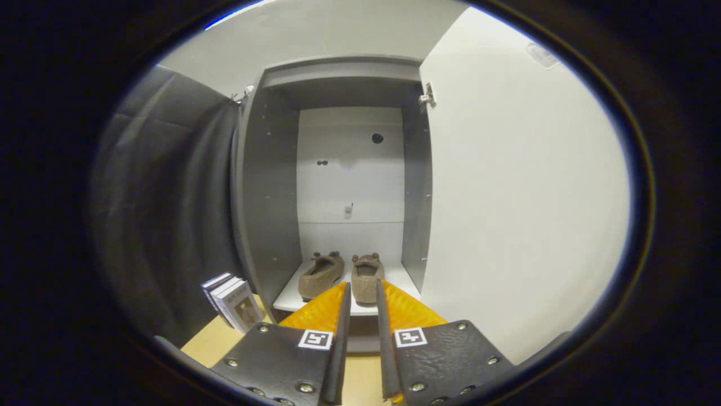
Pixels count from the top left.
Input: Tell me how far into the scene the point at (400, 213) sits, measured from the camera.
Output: 0.580 metres
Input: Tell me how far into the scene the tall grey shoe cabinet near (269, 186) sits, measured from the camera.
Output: 0.367 metres
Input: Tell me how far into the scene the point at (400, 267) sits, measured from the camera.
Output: 0.552 metres
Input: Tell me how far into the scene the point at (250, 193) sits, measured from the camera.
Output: 0.291 metres
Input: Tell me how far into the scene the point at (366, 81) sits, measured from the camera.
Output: 0.322 metres
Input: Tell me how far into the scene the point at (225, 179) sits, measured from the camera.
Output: 0.704 metres
